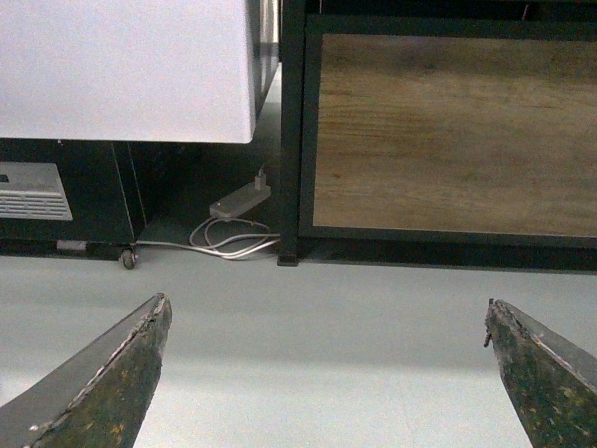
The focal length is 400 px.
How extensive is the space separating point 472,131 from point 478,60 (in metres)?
0.137

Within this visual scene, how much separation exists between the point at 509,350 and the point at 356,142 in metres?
0.757

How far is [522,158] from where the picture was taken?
0.831 m

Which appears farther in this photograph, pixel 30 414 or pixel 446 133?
pixel 446 133

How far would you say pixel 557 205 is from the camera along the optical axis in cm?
89.5

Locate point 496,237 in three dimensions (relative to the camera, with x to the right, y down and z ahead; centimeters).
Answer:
(47.1, 3.2, 95.2)

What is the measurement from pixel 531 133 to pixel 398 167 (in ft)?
0.876

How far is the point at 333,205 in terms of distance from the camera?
2.956 feet

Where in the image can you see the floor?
(303, 323)

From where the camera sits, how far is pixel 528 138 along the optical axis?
2.651ft

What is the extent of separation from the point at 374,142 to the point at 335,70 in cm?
16.5

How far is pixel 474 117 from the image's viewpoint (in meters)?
0.786

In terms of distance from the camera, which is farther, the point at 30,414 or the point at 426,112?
the point at 426,112

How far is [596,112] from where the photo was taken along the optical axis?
30.59 inches

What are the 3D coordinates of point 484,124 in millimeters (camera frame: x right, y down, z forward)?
(369, -197, 793)

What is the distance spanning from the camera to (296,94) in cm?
74.2

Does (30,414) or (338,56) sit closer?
(30,414)

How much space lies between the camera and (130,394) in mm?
79
